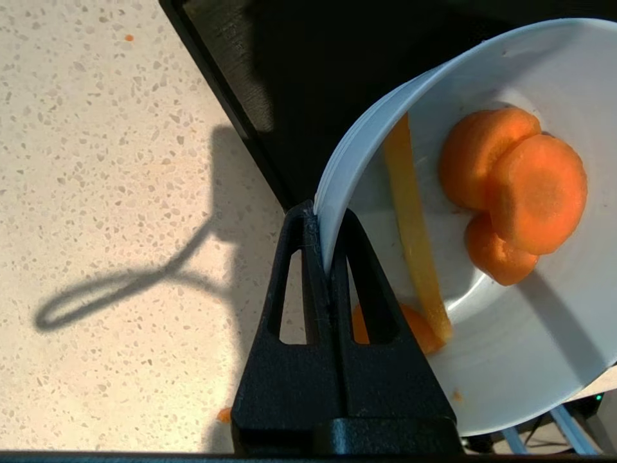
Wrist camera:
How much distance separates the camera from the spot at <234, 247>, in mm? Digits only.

211

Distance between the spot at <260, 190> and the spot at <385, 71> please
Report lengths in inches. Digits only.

3.1

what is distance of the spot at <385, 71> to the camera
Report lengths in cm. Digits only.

18.7

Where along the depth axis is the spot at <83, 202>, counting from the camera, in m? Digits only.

0.207

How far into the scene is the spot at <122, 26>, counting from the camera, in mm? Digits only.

185

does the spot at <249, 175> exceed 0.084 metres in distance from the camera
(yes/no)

yes

